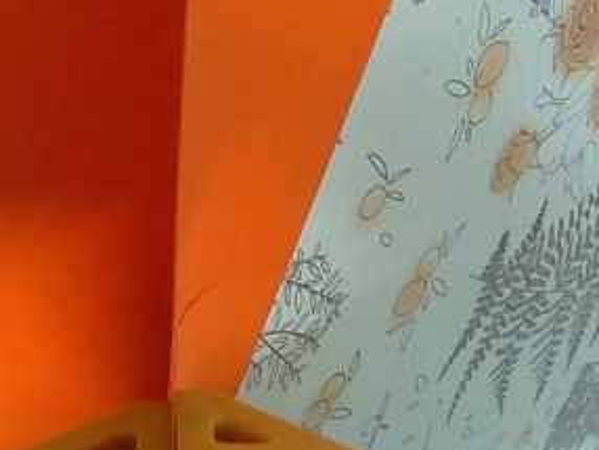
The camera is separated from pixel <122, 189> by 11.7 cm.
The camera is separated from pixel <61, 323> by 12.1 cm.
The camera is separated from pixel <564, 53> by 21.4 cm.
The camera is separated from pixel <170, 28> by 11.2 cm.
The camera is separated from pixel <176, 369> by 15.1 cm.
The camera is separated from pixel <246, 356> by 16.9 cm.
The image puts pixel <74, 419> at a depth of 13.2 cm.
The Euclidean distance from pixel <246, 356> to pixel <122, 189> measures 6.2 cm.
